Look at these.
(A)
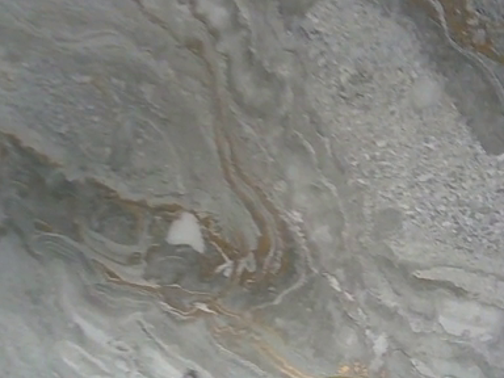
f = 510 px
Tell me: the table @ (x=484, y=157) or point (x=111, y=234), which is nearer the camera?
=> The table @ (x=484, y=157).
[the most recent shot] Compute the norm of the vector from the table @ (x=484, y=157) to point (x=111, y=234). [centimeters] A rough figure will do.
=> 18 cm.
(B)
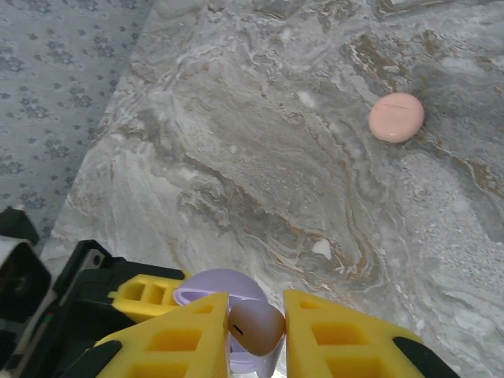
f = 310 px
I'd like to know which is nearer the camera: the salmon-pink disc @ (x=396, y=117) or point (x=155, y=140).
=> The salmon-pink disc @ (x=396, y=117).
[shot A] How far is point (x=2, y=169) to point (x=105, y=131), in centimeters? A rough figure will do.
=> 8 cm.
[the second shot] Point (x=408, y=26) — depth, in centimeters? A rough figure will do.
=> 33 cm.
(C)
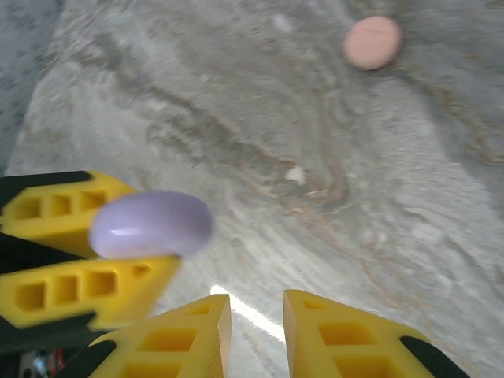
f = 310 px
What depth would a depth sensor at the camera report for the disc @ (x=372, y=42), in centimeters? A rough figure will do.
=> 29 cm.
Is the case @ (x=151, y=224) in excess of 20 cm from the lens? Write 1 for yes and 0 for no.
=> 0
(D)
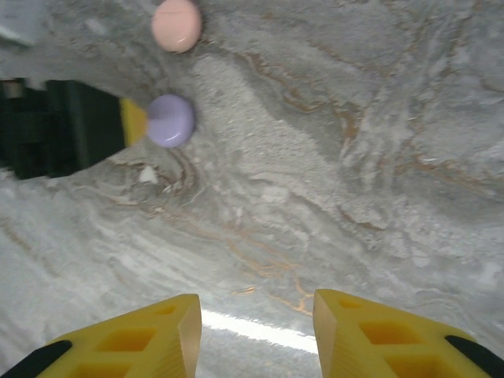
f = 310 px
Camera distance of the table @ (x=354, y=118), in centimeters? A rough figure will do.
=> 25 cm.
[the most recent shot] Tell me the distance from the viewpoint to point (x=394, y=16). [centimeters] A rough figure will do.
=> 24 cm.
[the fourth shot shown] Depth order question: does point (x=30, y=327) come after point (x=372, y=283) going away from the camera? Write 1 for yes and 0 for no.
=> 1
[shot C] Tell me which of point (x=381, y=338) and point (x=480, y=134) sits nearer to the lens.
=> Point (x=381, y=338).
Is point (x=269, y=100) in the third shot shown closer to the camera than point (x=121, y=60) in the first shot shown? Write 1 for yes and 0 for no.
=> 0
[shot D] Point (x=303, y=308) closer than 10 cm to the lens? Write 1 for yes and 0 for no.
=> 0
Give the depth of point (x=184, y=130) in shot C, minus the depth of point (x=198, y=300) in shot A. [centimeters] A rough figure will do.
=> 15 cm.
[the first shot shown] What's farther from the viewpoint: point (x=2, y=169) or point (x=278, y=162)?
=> Point (x=2, y=169).
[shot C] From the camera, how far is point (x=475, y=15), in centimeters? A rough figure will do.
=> 27 cm.
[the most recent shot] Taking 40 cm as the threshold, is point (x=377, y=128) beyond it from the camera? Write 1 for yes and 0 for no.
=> 0
